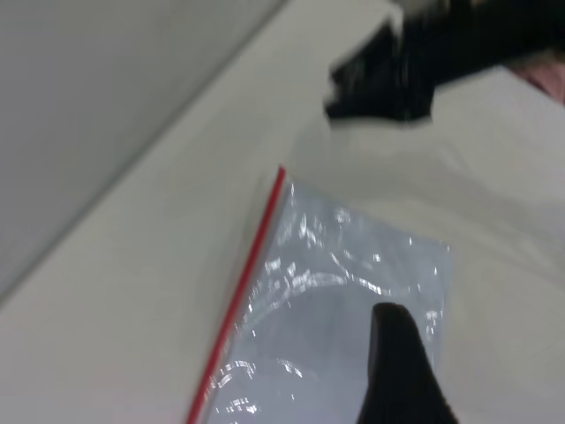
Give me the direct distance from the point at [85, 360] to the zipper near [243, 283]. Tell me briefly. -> Roughly 16.1cm in a straight line.
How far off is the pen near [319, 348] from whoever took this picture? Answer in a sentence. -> This photo doesn't show any pen.
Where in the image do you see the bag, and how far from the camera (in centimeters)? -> [353, 283], 56.6cm
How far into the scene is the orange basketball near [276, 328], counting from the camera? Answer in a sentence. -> I can't tell, because I don't see any orange basketball.
